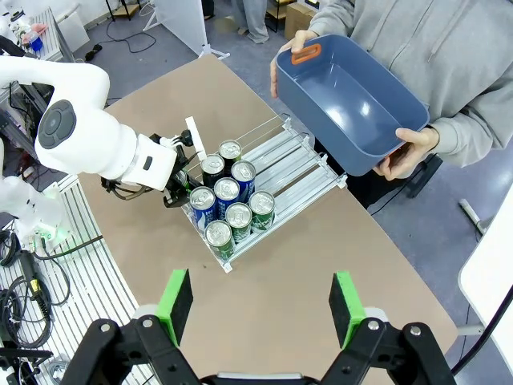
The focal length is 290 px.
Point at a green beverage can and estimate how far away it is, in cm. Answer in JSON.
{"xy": [218, 233], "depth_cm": 54.0}
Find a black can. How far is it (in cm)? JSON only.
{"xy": [212, 166], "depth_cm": 59.5}
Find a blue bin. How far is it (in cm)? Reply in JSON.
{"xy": [348, 99], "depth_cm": 58.2}
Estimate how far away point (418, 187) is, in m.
1.590
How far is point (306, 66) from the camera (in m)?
0.579
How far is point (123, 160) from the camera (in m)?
0.385
